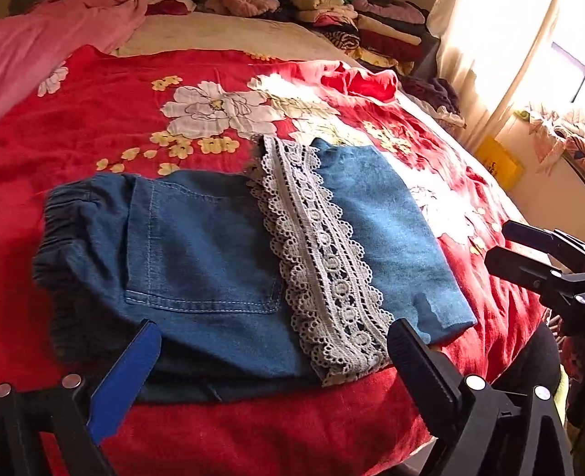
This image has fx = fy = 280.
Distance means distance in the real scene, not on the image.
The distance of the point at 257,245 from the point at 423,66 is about two hundred seven centimetres.
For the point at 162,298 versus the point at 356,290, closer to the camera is the point at 162,298.
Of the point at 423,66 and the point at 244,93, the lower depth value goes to the point at 244,93.
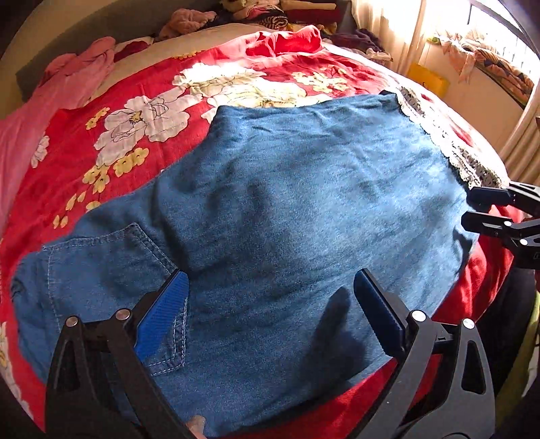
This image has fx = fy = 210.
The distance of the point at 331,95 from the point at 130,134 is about twenty-eight centimetres.
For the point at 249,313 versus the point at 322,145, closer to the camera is the point at 249,313.
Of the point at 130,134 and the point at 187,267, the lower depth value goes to the point at 187,267.
